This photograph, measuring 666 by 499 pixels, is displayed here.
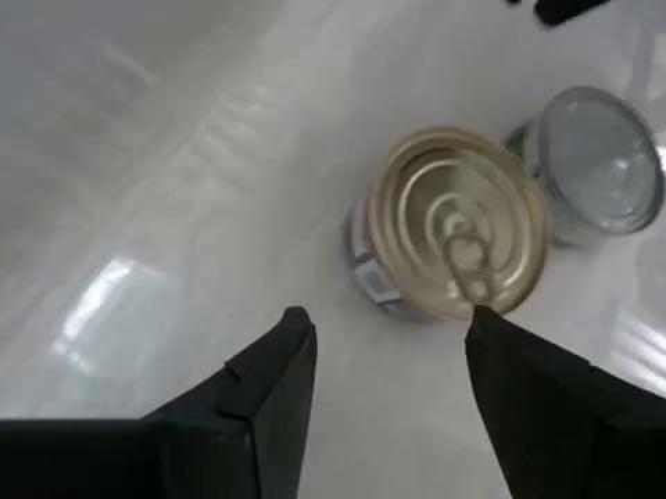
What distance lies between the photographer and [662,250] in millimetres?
276

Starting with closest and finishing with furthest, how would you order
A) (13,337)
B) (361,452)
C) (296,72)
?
(13,337)
(361,452)
(296,72)

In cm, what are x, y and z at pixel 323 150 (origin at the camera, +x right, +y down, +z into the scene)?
(-0.4, -4.9, 22.2)

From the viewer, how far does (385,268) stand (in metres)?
0.17

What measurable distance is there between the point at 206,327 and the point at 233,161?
7.6 centimetres

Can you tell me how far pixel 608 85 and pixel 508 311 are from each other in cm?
21.1

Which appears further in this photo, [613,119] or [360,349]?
[613,119]

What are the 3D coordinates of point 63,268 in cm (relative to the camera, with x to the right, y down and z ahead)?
(-10.6, 0.7, 17.8)

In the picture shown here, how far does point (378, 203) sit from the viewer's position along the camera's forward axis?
17.6 cm

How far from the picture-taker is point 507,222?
192 millimetres

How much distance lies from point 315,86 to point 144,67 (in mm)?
80

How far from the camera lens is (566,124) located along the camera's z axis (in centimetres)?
23.2

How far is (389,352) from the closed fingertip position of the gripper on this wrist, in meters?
0.10

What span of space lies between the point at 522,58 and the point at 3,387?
1.024 ft

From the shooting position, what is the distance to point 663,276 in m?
0.27

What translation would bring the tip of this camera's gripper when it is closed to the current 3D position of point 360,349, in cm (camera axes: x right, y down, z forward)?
(-0.1, 2.6, 9.7)

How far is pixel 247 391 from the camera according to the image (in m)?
0.07

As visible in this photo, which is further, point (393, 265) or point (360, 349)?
point (360, 349)

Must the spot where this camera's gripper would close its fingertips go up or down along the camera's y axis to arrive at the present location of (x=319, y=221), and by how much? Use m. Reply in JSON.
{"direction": "up", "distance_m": 0.034}

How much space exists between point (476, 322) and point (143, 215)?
14.9cm

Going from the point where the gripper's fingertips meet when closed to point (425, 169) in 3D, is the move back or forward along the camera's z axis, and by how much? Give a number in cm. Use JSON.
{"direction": "forward", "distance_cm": 7.8}

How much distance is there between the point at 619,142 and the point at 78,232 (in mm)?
271

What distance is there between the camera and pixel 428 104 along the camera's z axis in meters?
0.25

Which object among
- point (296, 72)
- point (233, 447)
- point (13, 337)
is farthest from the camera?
point (296, 72)

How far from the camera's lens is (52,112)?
0.623ft

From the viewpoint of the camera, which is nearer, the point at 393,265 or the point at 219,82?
the point at 393,265

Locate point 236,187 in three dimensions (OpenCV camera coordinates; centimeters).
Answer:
(-4.4, -2.8, 20.5)
